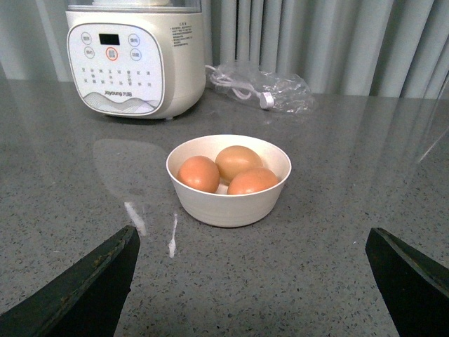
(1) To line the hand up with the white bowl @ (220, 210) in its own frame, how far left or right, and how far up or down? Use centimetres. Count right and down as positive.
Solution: -1.2, 7.3
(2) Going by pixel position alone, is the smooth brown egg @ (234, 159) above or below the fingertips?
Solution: above
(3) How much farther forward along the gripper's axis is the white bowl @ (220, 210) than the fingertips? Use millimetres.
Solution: 109
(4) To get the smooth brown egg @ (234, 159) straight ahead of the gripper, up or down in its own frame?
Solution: down
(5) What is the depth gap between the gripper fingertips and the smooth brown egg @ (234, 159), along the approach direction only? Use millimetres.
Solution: 176
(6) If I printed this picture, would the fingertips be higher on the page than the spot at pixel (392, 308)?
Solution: yes
